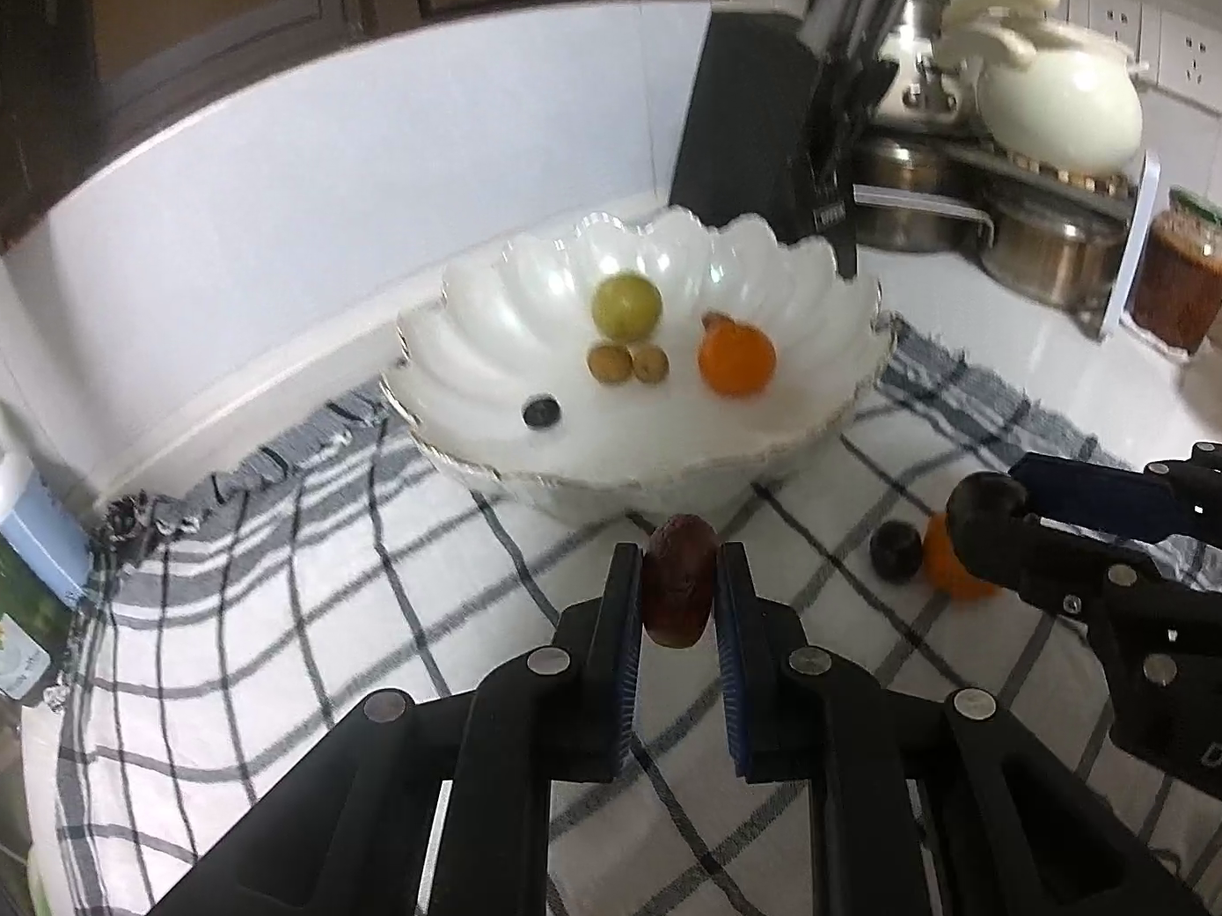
**Question:** To put the green fruit at pixel (627, 305) where the cream pot at pixel (1057, 95) is, should it go right or left in the photo?
**Answer:** right

**Question:** left or right: which way does the cream pot at pixel (1057, 95) go to reach the checked cloth at pixel (319, 575)?
**Answer:** left

**Question:** which direction does the small orange at pixel (735, 353) need to be dragged to reach the checked cloth at pixel (319, 575), right or left?
**Answer:** left

**Question:** In terms of the image's left and right, which way does the white scalloped bowl at pixel (509, 333) go to reach the small orange at pixel (735, 353)?
**Answer:** right

**Question:** To drag the green fruit at pixel (627, 305) across to the cream pot at pixel (1057, 95), does it go up or down in the image?
**Answer:** up

**Question:** In the image, does the checked cloth at pixel (319, 575) appear up or down from the cream pot at pixel (1057, 95)?
**Answer:** down

**Question:** On the screen, which way vertically is the checked cloth at pixel (319, 575) from the small orange at pixel (735, 353)? Up or down?
**Answer:** down

**Question:** Is the width of the small orange at pixel (735, 353) over 100 mm?
**Answer:** no

